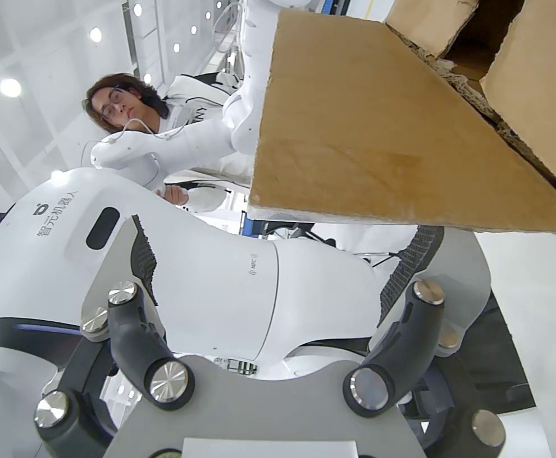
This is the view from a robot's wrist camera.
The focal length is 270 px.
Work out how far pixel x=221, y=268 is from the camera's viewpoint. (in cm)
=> About 43.7 centimetres
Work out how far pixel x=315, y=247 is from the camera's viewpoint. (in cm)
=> About 49.7 centimetres
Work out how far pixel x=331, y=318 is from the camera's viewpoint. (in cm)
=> About 44.4 centimetres
